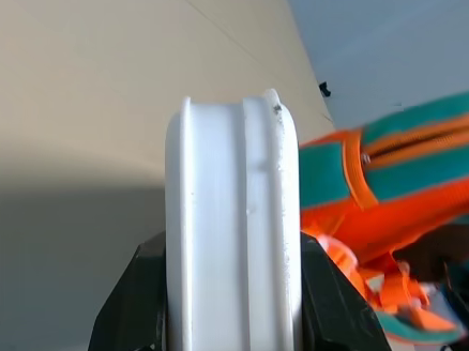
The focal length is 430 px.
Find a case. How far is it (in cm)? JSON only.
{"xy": [233, 248], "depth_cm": 8.7}
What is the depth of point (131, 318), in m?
0.08
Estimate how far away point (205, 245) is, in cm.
8.7
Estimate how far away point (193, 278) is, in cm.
8.6
